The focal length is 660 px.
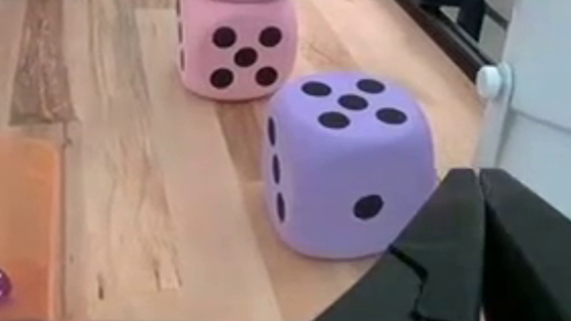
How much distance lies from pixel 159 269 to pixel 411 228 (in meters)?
0.306

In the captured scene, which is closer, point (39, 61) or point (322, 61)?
point (39, 61)

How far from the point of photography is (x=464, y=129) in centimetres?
50.4

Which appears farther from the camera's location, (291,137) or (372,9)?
(372,9)

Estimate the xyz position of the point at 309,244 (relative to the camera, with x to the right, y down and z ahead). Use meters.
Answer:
(0.015, 0.045, 0.371)

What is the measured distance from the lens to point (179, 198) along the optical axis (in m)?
0.420

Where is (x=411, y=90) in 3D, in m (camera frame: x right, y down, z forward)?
(0.106, -0.058, 0.546)

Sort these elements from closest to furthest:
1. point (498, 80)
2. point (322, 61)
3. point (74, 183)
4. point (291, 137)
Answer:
point (498, 80) → point (291, 137) → point (74, 183) → point (322, 61)

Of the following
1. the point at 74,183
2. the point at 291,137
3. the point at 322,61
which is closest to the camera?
the point at 291,137

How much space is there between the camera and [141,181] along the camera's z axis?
430mm

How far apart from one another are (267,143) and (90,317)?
0.410ft

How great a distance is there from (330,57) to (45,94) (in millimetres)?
224

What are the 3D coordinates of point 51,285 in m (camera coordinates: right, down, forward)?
(-0.106, 0.057, 0.343)

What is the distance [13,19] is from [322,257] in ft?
1.220

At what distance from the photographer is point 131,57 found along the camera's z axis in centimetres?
55.6

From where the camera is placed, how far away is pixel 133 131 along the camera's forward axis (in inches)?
18.66

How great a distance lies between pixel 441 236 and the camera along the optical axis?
0.253 feet

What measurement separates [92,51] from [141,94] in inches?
3.03

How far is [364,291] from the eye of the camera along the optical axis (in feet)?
0.218

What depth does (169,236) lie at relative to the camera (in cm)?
39.3

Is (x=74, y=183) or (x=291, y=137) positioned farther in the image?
(x=74, y=183)

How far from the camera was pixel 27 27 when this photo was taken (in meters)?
0.584
